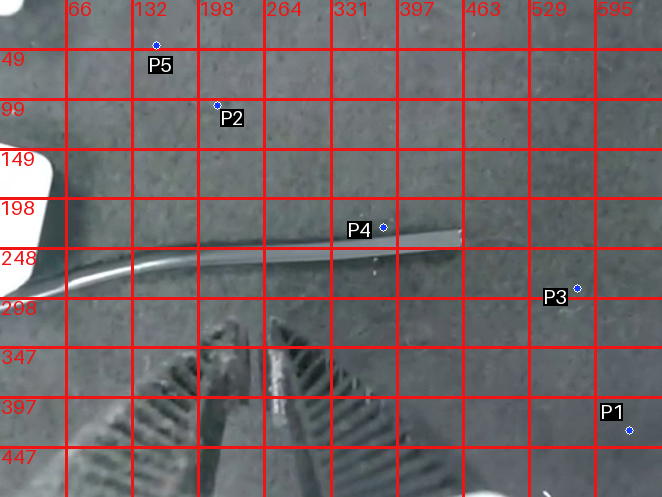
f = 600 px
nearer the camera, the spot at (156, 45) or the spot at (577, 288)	the spot at (156, 45)
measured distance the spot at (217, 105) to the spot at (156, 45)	0.02m
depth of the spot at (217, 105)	0.13m
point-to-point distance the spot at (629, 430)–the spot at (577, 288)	0.04m
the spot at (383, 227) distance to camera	0.14m
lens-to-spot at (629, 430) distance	0.16m
